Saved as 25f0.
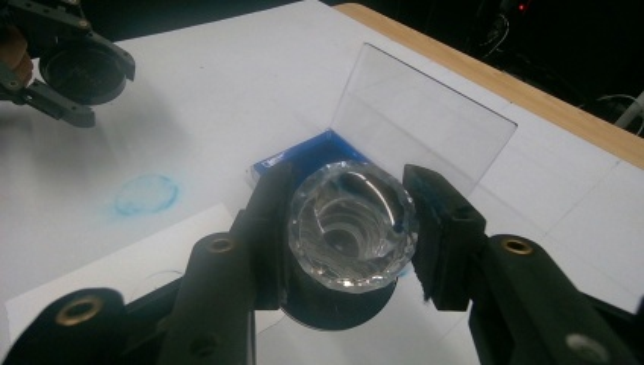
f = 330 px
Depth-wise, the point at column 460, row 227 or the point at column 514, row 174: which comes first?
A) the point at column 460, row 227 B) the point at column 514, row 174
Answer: A
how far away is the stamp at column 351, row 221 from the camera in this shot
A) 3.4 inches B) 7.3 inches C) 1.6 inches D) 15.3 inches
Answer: A
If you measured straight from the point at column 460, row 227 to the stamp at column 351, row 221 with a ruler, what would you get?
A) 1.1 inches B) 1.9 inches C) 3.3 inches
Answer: A
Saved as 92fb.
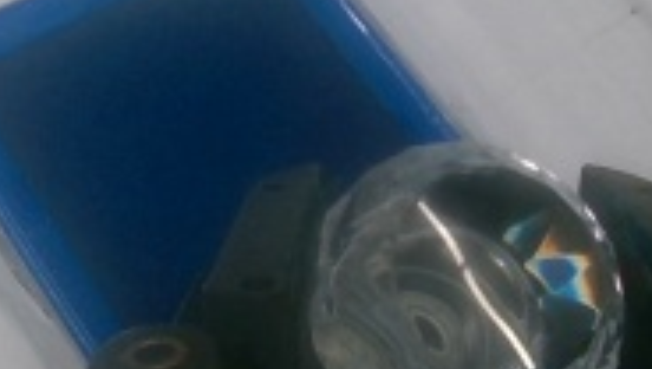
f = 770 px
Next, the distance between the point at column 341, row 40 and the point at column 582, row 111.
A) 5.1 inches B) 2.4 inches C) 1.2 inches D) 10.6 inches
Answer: B
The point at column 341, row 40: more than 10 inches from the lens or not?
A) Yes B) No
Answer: B
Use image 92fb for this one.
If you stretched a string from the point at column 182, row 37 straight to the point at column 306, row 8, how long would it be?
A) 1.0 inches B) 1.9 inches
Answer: A
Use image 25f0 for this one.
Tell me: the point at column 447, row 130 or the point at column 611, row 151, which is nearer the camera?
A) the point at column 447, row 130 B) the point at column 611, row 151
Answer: A
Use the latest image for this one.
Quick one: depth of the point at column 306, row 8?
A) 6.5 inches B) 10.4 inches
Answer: A
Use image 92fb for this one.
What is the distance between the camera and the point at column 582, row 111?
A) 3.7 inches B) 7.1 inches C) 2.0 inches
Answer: B
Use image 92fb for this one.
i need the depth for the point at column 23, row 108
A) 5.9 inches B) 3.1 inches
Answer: A
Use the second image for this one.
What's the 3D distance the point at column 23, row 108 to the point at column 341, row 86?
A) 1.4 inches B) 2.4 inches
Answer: B
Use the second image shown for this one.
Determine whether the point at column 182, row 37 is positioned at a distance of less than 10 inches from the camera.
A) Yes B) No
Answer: A
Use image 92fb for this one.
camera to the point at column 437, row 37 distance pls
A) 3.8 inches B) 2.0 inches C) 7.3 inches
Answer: C
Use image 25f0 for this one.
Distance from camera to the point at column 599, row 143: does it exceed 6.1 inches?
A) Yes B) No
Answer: A
